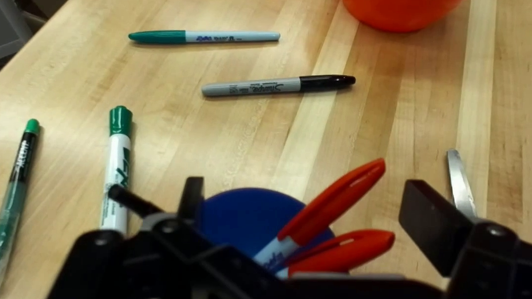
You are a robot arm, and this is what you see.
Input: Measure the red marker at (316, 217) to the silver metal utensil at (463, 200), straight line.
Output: roughly 7.0 inches
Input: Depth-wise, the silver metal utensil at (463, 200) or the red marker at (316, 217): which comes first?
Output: The red marker is the nearer one.
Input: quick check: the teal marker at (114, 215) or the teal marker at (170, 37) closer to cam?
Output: Looks like the teal marker at (114, 215).
